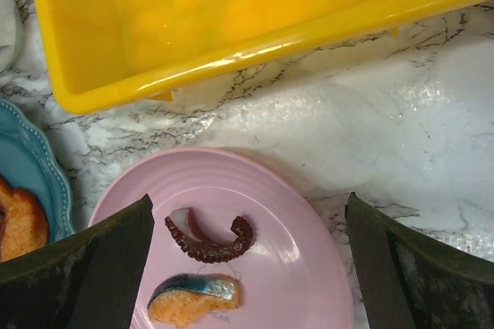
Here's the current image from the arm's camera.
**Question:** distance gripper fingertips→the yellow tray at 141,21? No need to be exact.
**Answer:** Roughly 7 inches.

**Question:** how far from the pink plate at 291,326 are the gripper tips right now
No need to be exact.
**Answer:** Close to 5 inches.

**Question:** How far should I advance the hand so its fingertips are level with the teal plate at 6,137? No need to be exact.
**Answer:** That'd be 5 inches.

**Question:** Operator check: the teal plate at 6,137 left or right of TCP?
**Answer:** Left, I think.

